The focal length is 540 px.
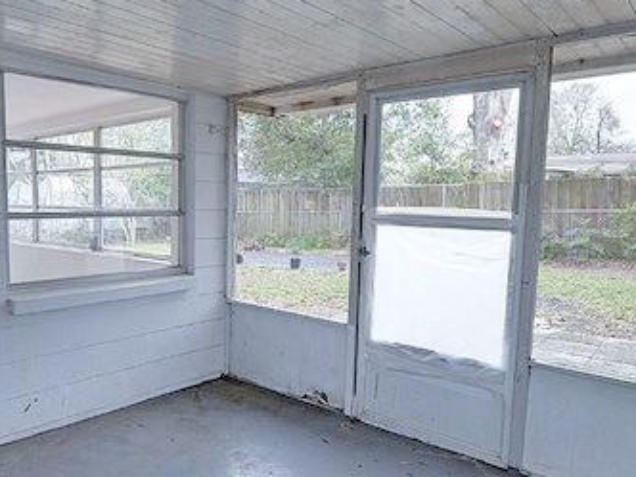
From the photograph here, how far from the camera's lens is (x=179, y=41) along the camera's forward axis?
2738 millimetres

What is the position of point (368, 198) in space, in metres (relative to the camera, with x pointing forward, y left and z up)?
(3.57, -0.29, 0.26)

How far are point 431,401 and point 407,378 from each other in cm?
19

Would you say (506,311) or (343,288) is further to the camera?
(343,288)

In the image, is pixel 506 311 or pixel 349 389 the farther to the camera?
pixel 349 389

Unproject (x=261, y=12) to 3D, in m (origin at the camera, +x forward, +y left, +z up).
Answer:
(2.38, 0.26, 0.99)

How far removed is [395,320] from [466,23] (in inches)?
68.0

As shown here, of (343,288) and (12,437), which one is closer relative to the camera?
(12,437)

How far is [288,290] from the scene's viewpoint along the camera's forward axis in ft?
13.5

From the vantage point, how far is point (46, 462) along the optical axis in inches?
107

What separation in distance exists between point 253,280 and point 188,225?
0.70 m

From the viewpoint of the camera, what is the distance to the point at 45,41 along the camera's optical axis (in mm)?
2679

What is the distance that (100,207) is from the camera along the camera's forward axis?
3.50 metres

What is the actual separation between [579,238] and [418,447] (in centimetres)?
145

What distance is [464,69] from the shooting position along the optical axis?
3.18 m

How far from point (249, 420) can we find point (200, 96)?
2344 millimetres

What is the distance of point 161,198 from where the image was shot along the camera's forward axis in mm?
3933

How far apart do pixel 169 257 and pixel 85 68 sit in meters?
1.49

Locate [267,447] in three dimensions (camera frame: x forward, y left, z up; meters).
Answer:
(3.12, 0.31, -1.21)

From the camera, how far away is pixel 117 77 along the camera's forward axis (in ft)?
11.2

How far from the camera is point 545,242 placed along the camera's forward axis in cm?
300
